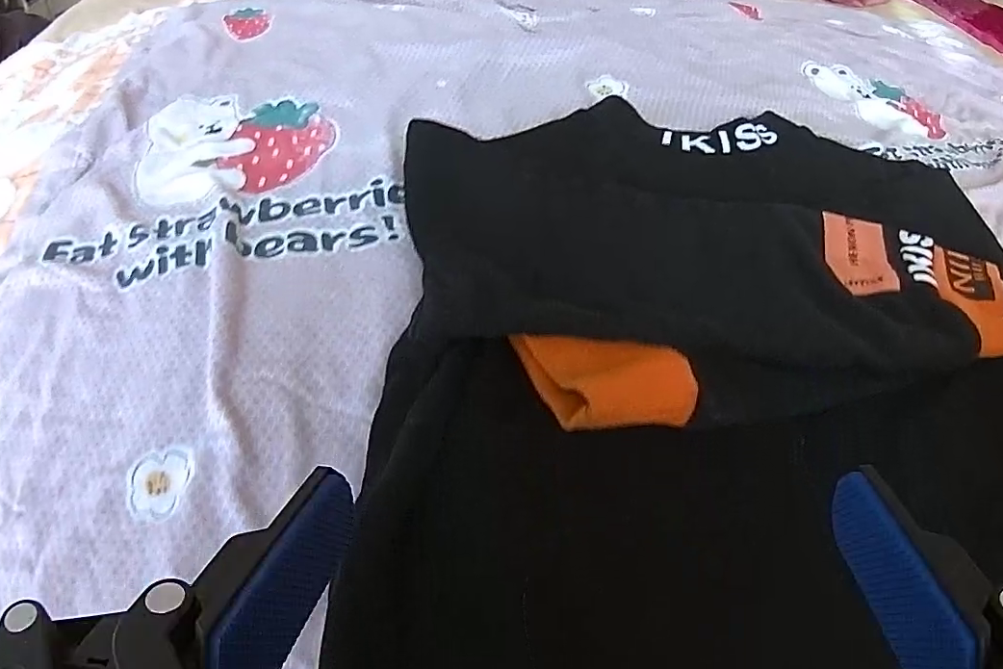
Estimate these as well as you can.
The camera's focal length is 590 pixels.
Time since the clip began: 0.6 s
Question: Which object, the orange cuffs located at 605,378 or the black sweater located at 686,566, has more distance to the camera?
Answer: the orange cuffs

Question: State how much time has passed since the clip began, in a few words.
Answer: 0.6 s

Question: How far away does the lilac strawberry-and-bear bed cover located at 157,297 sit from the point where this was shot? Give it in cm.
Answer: 24.5 cm

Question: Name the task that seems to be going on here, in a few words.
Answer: Folding a black top

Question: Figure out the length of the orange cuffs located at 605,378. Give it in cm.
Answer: 6.6 cm

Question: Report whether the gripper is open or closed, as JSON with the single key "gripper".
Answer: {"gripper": "open"}

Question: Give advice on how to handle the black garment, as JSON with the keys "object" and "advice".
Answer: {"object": "black garment", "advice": "Pinch the fabric gently at an edge, lift it slowly and smooth out wrinkles as you lay it down."}

